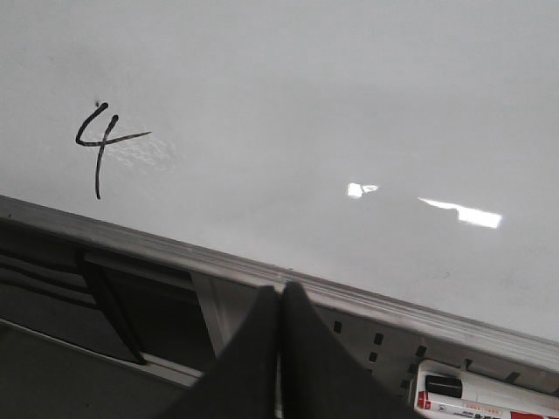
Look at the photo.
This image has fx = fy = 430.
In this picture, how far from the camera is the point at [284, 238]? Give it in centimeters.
31.0 cm

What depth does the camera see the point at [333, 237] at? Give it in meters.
0.300 m

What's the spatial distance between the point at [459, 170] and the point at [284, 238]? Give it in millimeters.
126 mm

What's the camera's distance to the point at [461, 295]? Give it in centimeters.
28.1 cm

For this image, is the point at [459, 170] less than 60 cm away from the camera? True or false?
True

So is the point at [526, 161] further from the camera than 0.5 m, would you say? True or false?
False

